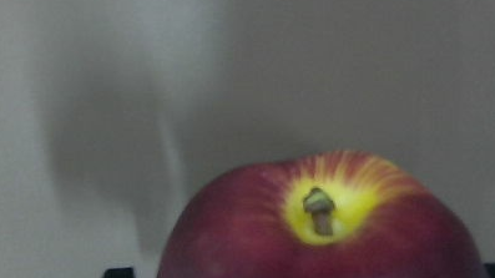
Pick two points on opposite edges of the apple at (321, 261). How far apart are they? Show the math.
True size ≈ 7.5 cm
Endpoints: (161, 261), (481, 261)
Size in the image = 481 − 161 = 320 px
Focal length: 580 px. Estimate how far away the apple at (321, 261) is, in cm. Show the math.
Distance = focal length × true size ÷ size in the image = 580 × 7.5 ÷ 320 = 13.6 cm
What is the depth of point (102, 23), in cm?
16.1
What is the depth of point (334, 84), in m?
0.165
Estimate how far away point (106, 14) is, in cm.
16.0
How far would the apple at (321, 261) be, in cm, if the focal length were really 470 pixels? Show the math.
Distance = focal length × true size ÷ size in the image = 470 × 7.5 ÷ 320 = 11.0 cm
